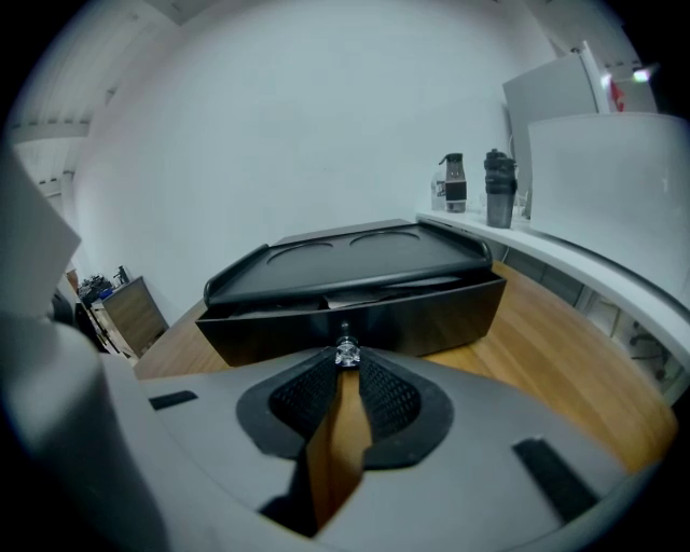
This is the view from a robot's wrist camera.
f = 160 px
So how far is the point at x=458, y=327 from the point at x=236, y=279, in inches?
about 7.9 inches

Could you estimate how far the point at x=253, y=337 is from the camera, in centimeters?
about 11.4 centimeters

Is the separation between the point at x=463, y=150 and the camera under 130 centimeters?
yes

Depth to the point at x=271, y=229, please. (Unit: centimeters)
about 77.0 centimeters

